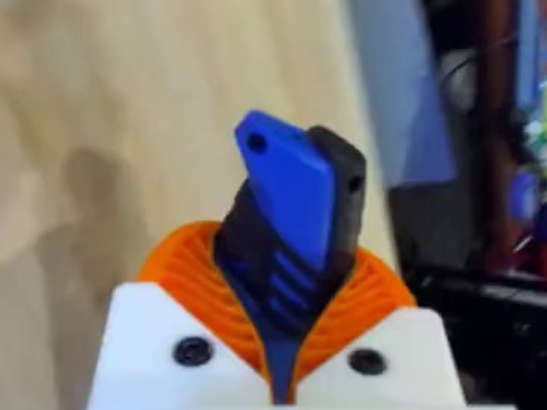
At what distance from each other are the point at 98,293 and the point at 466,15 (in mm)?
1205

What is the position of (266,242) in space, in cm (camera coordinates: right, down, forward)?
(-0.2, 1.2, 17.1)

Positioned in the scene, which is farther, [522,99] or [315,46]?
[522,99]

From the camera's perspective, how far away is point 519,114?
3.938 feet

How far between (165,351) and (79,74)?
172 millimetres

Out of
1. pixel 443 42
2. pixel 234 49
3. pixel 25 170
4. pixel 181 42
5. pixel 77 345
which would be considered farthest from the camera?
pixel 443 42

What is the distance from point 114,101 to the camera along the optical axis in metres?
0.278

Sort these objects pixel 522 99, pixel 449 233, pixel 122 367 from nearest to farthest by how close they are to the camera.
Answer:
pixel 122 367
pixel 522 99
pixel 449 233

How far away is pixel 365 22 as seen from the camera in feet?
4.438

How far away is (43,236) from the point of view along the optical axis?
25.3 centimetres

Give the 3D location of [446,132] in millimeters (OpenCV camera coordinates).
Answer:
(461, -194, 1444)

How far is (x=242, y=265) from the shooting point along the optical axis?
0.176 meters

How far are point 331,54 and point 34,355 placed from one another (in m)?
0.308

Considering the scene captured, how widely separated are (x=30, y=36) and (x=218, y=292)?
0.517 ft

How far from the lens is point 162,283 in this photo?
0.165 meters

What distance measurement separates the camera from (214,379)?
131mm

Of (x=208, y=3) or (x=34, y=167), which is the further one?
(x=208, y=3)

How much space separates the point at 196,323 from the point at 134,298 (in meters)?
0.022

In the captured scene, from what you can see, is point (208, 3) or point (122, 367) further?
point (208, 3)

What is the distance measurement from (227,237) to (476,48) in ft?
3.960

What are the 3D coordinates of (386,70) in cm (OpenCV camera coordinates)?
(29.1, -35.0, 140.4)

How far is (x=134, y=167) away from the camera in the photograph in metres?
0.291

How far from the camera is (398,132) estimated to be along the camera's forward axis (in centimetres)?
149.4
